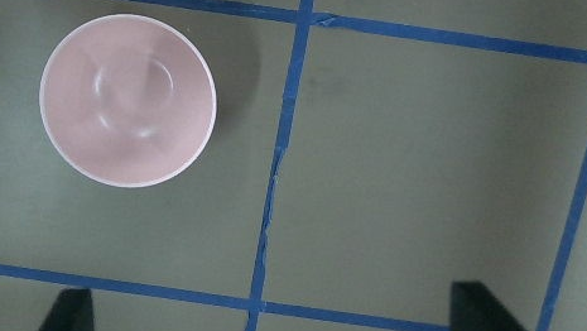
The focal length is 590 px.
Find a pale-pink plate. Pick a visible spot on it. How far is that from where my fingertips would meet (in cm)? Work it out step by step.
Where the fingertips would meet: at (268, 299), depth ~ 16.0 cm
Pale-pink plate: at (128, 92), depth ~ 44.8 cm
Forward = object depth - fingertip depth = 44.8 - 16.0 = 28.8 cm
Right of the fingertips ~ -8.5 cm
Down from the fingertips ~ -5.4 cm
Distance = sqrt(forward**2 + right**2 + down**2) = sqrt(28.8**2 + (-8.5)**2 + (-5.4)**2) = 30.5 cm
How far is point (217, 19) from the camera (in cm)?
43.5
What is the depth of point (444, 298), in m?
0.468
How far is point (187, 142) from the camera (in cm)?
42.3
